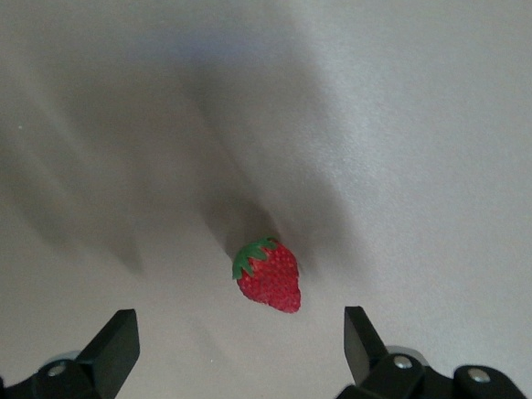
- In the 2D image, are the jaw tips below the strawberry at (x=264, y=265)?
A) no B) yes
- B
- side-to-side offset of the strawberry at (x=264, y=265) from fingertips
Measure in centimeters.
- 1 cm right
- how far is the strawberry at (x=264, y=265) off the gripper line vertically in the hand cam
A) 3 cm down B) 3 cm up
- B
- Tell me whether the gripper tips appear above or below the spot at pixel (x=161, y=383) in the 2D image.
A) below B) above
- B
